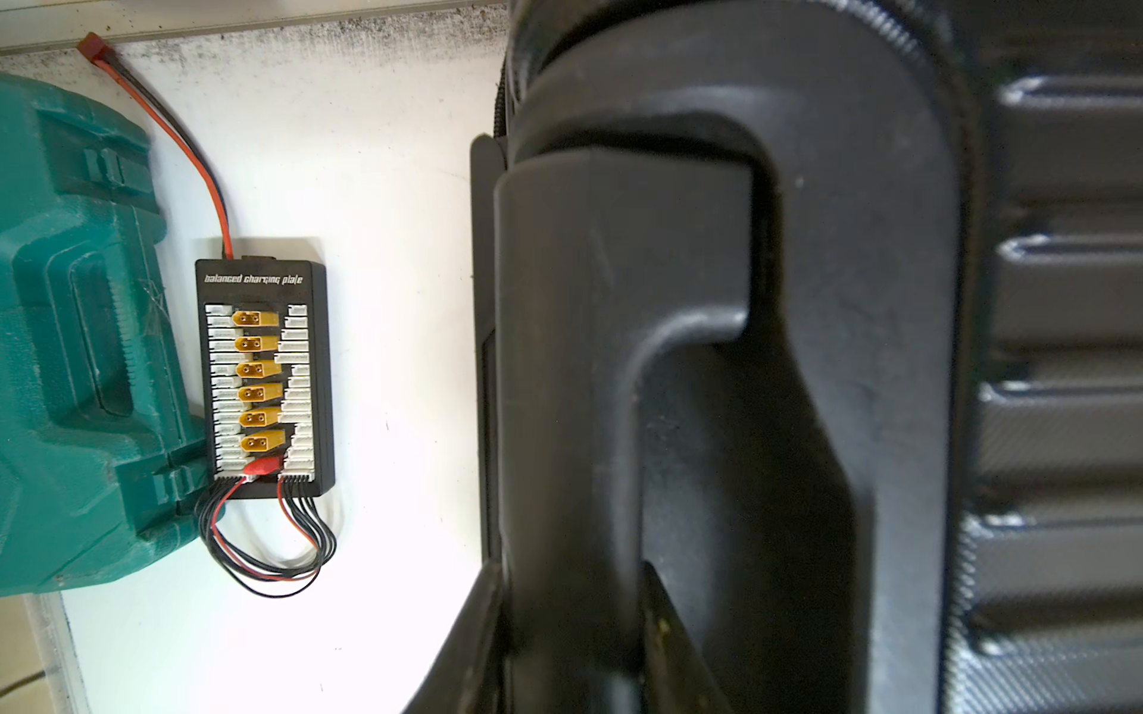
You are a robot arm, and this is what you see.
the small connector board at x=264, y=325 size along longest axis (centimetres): 13.9
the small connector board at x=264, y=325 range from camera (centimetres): 24.3
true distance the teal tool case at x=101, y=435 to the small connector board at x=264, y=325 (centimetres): 8.7
